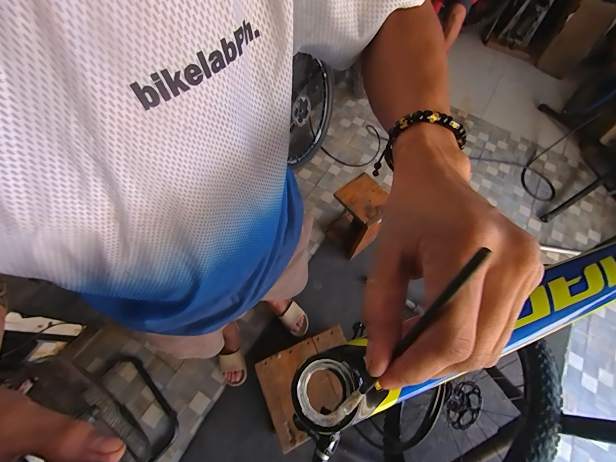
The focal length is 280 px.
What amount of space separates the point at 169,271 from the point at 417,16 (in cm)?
35.4

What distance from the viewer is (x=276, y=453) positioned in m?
1.102

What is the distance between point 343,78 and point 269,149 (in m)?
2.223

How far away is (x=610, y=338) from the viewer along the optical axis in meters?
1.434

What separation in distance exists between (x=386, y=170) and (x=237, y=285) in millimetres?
1553

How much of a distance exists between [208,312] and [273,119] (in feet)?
1.033

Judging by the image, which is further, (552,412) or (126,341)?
(126,341)

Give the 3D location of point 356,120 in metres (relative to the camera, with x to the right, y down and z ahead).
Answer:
(0.360, -0.811, 2.053)

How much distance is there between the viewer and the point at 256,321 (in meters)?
1.363

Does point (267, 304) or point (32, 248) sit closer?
point (32, 248)

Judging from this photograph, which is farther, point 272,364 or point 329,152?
point 329,152

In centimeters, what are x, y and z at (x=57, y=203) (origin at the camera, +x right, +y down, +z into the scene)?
(-16.0, -1.8, 17.8)

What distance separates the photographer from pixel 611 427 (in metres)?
0.538

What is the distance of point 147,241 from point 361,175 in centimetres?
115.2

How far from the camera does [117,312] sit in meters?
0.383

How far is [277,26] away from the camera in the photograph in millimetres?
205

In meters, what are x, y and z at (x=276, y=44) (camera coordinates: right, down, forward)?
(-0.024, -0.143, 0.213)

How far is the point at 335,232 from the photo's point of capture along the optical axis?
156.2 centimetres

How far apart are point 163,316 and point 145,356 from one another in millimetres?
1123

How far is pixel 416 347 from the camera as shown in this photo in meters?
0.130

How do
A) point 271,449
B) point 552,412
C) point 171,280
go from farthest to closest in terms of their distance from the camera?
point 271,449, point 552,412, point 171,280

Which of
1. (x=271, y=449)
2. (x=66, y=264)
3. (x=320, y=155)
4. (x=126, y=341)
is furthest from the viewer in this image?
(x=320, y=155)

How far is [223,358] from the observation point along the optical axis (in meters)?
1.238
